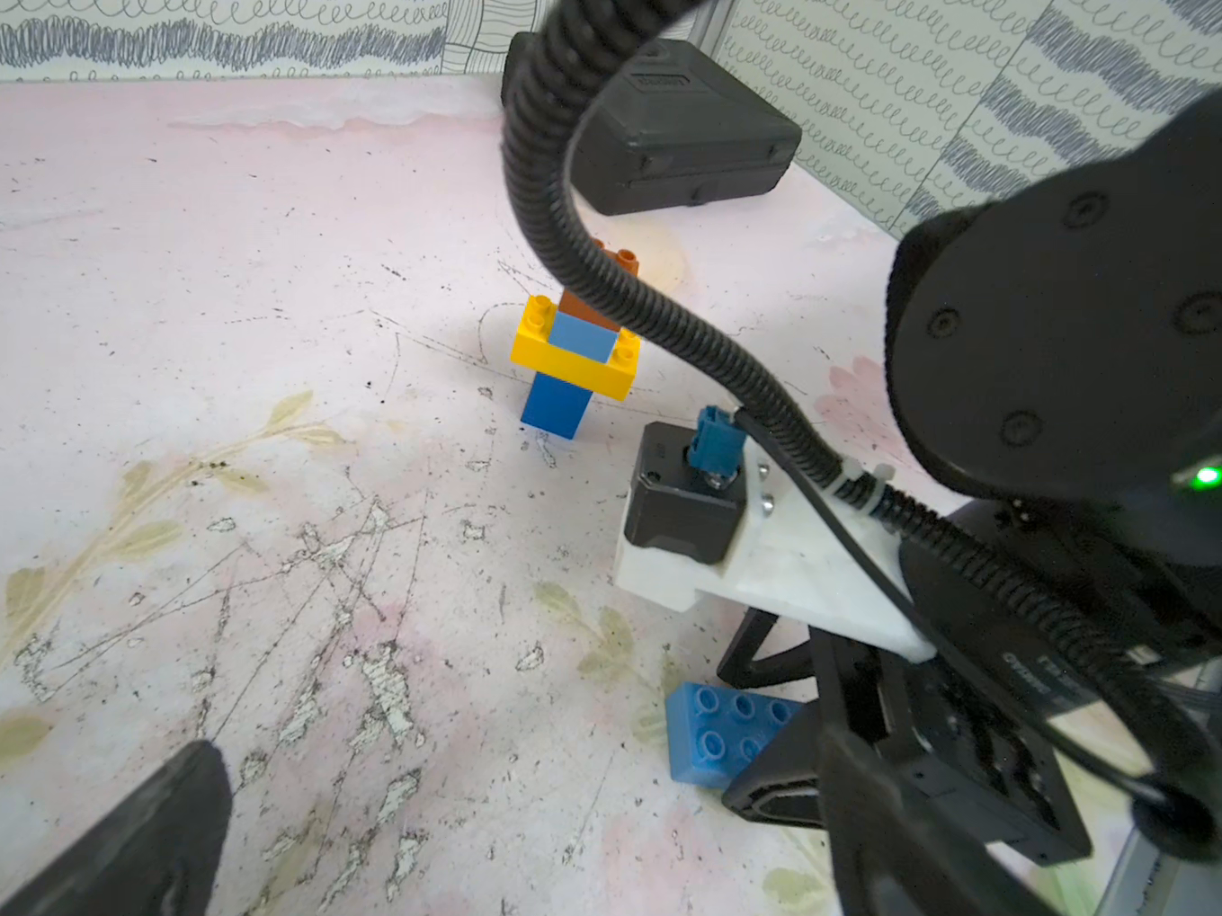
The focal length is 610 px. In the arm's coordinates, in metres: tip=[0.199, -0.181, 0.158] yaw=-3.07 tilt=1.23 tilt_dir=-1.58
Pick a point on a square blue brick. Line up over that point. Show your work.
Square blue brick: pixel (723, 724)
Going straight down, the gripper lands at: (424, 911)
Offset right in the image ≈ 0.111 m
Offset up in the image ≈ 0.056 m
Image right, in the arm's axes = (cos(yaw), sin(yaw)) = (cos(-3.07), sin(-3.07)) = (-0.997, -0.072)
Image up, in the arm's axes = (-sin(yaw), cos(yaw)) = (0.072, -0.997)
Move = offset right × image right + offset up × image up = 0.111 × (-0.997, -0.072) + 0.056 × (0.072, -0.997) = (-0.107, -0.064) m
Goal = tip + move = (0.199, -0.181) + (-0.107, -0.064) = (0.092, -0.245) m
Distance to move = √((-0.107)² + (-0.064)²) = 0.125 m
Lined up to begin with (within 0.02 m)? 0.125 ≥ 0.02, so no
